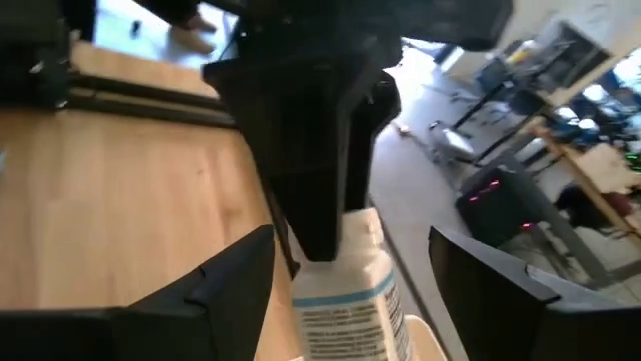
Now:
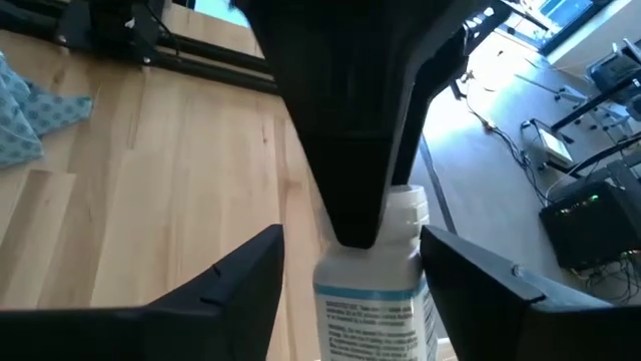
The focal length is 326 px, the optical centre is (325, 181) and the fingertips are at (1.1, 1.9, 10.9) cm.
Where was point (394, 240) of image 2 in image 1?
[353, 251]
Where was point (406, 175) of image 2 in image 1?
[360, 200]
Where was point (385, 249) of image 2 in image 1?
[346, 259]
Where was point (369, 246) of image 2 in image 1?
[332, 258]
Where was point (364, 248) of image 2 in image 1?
[328, 260]
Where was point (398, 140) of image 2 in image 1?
[343, 170]
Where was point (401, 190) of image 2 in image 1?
[355, 210]
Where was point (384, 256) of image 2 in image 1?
[346, 265]
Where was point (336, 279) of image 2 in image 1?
[310, 291]
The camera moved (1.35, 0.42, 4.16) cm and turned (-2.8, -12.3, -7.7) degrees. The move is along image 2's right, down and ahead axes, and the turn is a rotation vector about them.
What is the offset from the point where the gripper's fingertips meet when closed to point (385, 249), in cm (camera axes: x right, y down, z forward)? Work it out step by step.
In image 1: (346, 259)
Lens distortion: too large to triangulate
Estimated depth ≈ 10.3 cm
Right of the camera = (x - centre x) · depth / focal length = (385 - 325) · 10.3 / 326 = 1.9 cm
Down from the camera = (y - centre y) · depth / focal length = (249 - 181) · 10.3 / 326 = 2.1 cm
Offset = (right, down, depth) - fingertips = (1.9, 2.1, 10.3) - (1.1, 1.9, 10.9) = (0.8, 0.2, -0.6) cm
If I closed now, would that point be between the fingertips? yes
